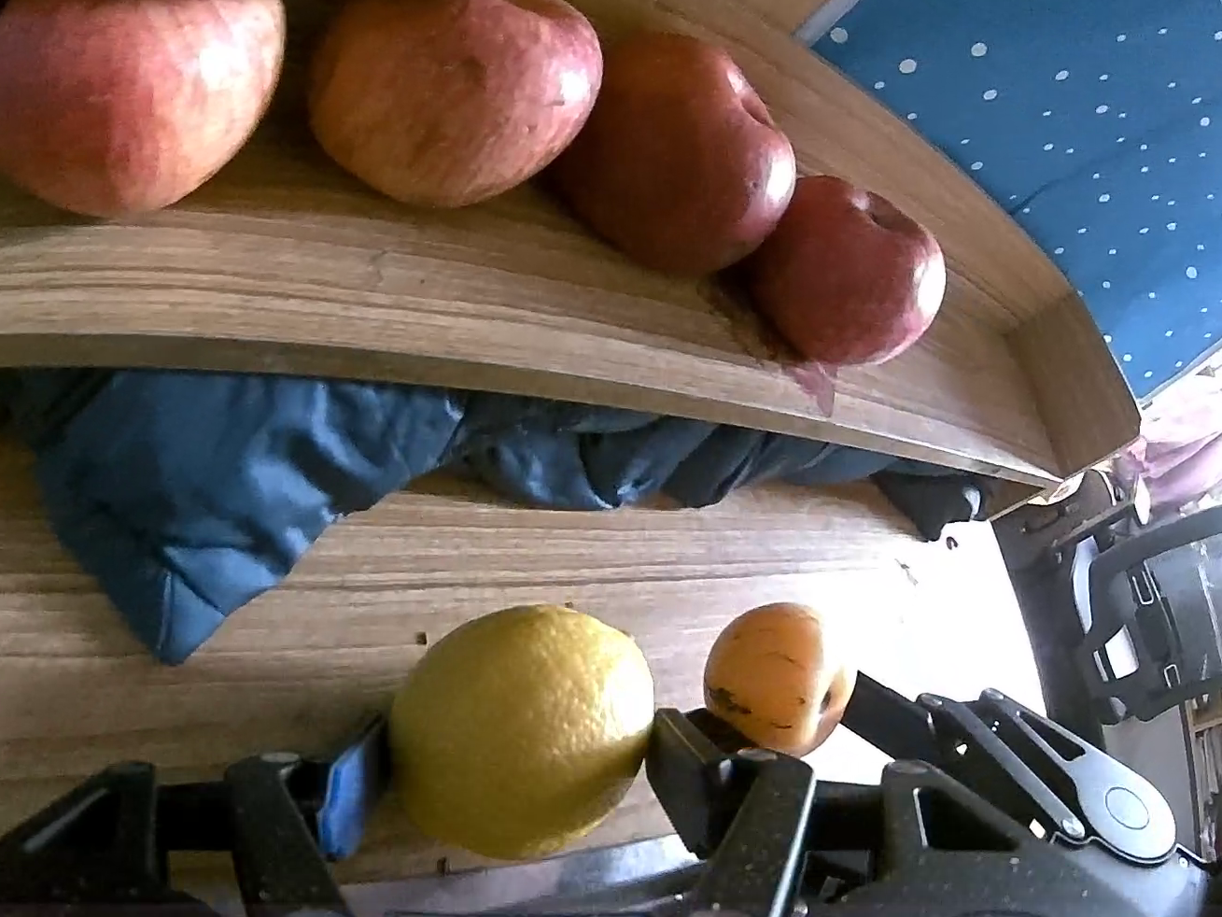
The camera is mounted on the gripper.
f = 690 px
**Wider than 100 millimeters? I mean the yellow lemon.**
no

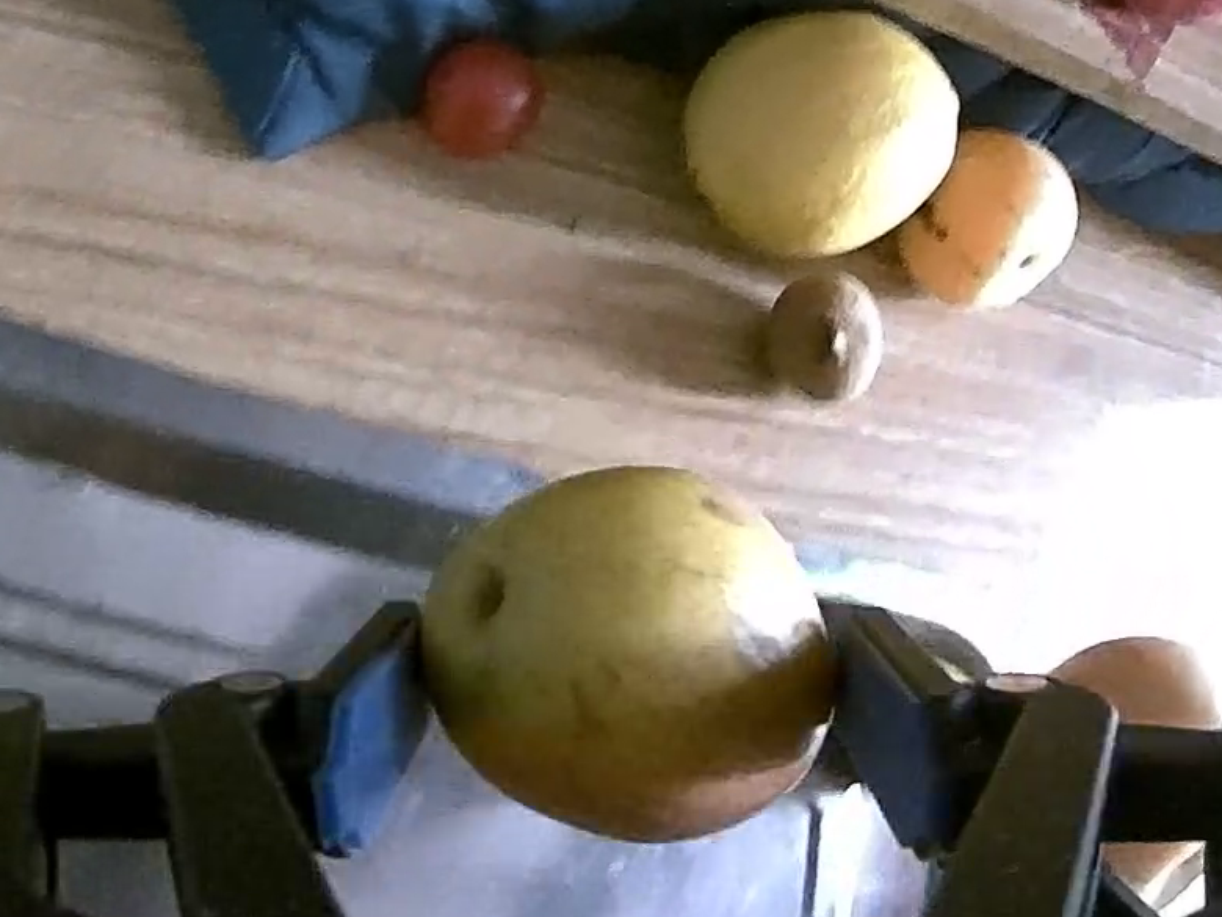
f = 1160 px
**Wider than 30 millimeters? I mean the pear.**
yes

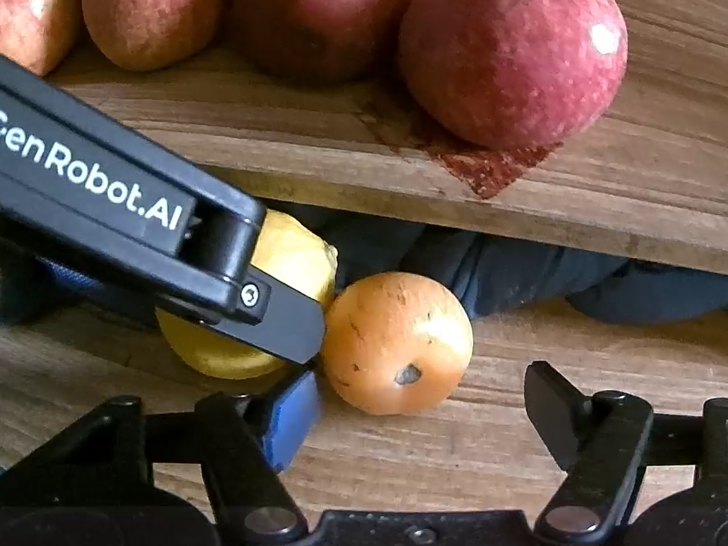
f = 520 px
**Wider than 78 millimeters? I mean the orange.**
no

